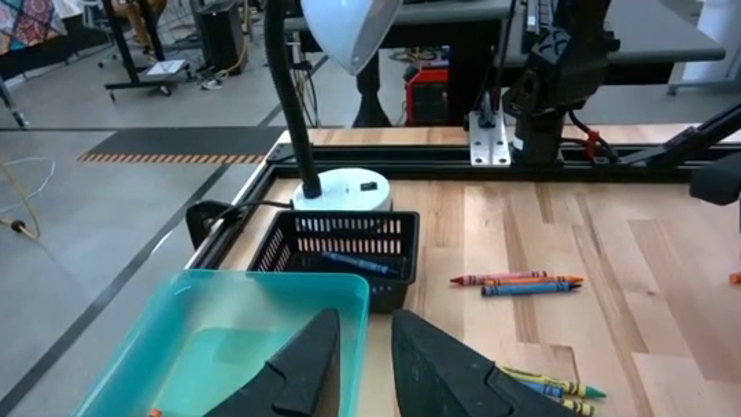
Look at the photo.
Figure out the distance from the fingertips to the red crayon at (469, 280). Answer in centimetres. 35.7
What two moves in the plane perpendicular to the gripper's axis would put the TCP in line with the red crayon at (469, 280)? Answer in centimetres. right by 13.1, then down by 12.3
